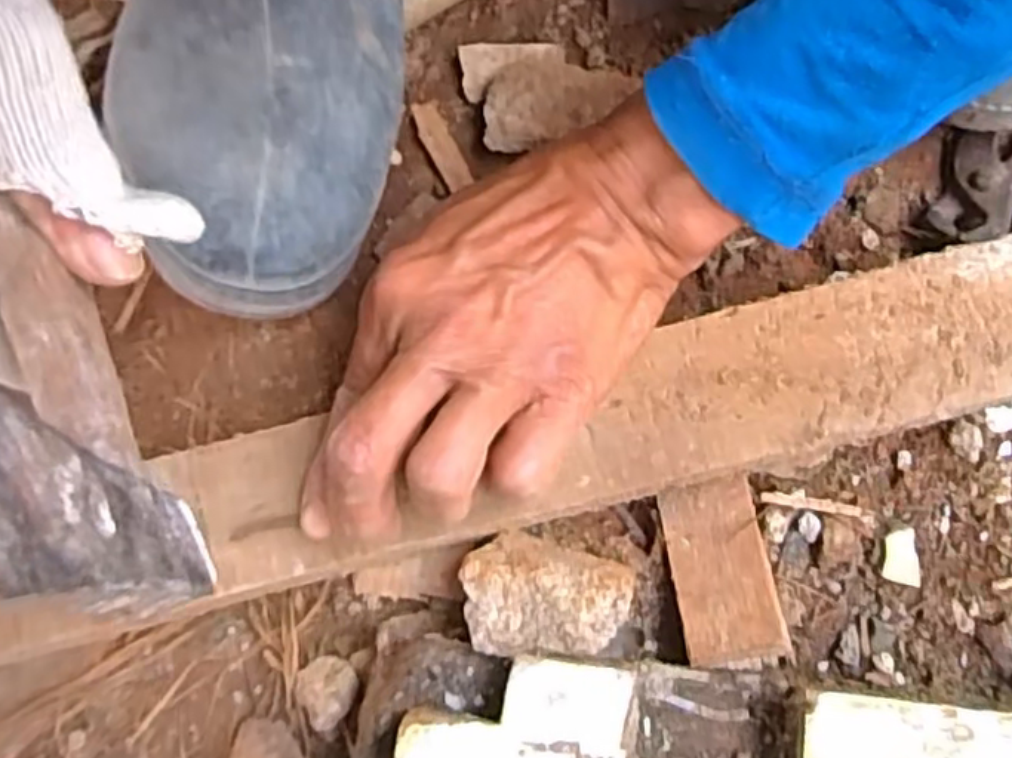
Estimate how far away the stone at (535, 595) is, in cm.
32.3
